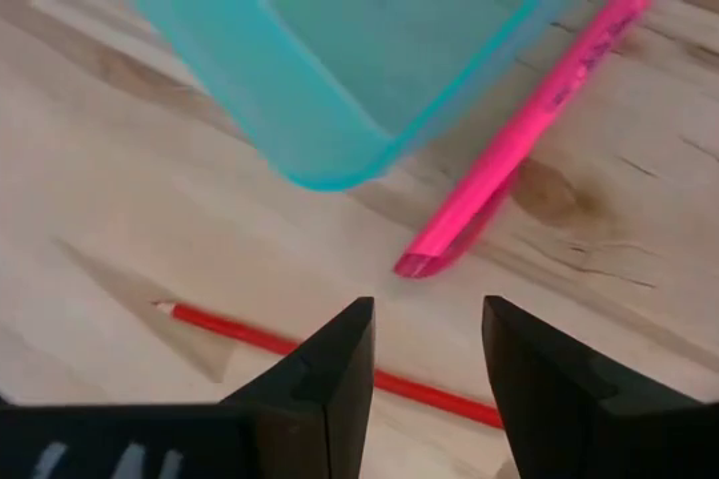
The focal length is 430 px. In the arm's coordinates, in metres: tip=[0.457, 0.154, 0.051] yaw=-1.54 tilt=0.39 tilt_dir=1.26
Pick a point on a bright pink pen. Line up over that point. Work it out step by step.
Bright pink pen: pixel (518, 147)
Going straight down, the gripper lands at: (476, 258)
Offset right in the image ≈ 0.013 m
Offset up in the image ≈ 0.041 m
Image right, in the arm's axes = (cos(yaw), sin(yaw)) = (cos(-1.54), sin(-1.54)) = (0.031, -1.000)
Image up, in the arm's axes = (-sin(yaw), cos(yaw)) = (1.000, 0.031)
Move = offset right · image right + offset up · image up = 0.013 · (0.031, -1.000) + 0.041 · (1.000, 0.031) = (0.041, -0.012) m
Target = tip + move = (0.457, 0.154) + (0.041, -0.012) = (0.498, 0.142) m
Length of the move = √(0.041² + (-0.012)²) = 0.043 m
Lined up to begin with (within 0.02 m)? 0.043 ≥ 0.02, so no
